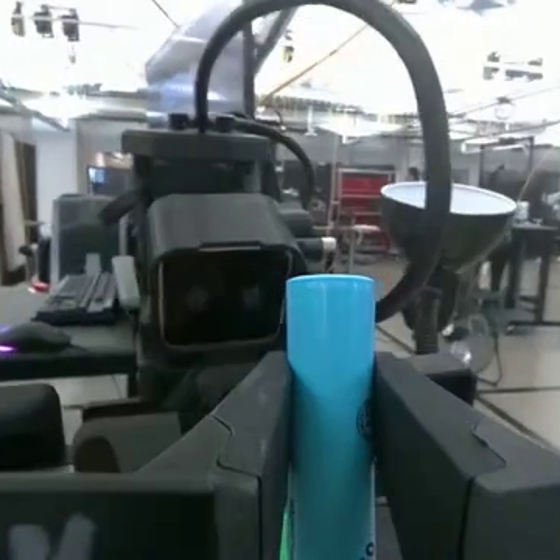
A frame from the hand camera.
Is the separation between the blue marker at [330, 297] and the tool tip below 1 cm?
nope

